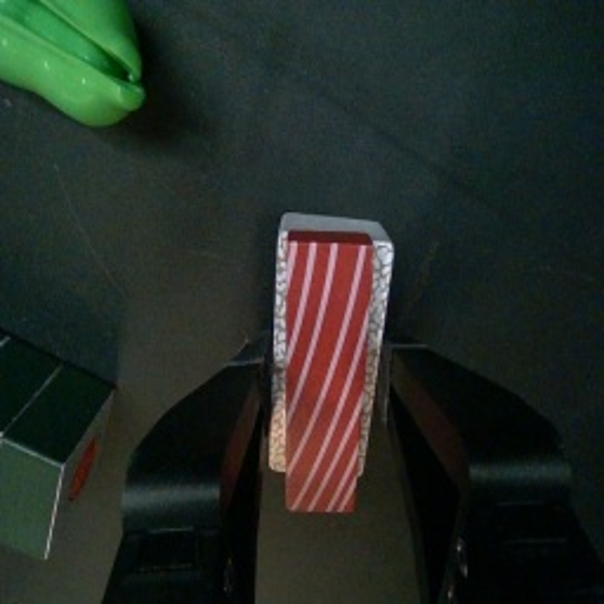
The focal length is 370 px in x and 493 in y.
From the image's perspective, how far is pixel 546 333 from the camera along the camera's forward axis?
136mm

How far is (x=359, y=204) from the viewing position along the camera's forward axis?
0.13 m

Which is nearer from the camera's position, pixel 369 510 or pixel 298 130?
pixel 298 130

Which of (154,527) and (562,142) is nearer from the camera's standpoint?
(154,527)

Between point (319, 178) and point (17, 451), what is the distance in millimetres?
116

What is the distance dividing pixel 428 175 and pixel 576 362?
0.262ft

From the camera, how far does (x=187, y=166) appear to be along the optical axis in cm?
12.4

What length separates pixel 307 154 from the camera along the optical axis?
122 mm

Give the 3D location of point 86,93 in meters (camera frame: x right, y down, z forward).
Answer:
(-0.056, -0.040, 0.094)

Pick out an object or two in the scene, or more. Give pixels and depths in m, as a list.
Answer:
- salmon sushi (329, 355): 0.118 m

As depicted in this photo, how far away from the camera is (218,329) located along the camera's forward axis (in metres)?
0.14

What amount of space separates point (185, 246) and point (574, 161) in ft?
0.43

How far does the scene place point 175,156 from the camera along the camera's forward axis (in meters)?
0.12

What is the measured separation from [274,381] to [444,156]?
0.08 meters

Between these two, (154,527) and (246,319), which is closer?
(154,527)

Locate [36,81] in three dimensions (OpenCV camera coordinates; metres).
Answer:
(-0.070, -0.043, 0.096)

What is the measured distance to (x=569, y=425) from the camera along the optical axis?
0.14 m

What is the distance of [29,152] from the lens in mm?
125
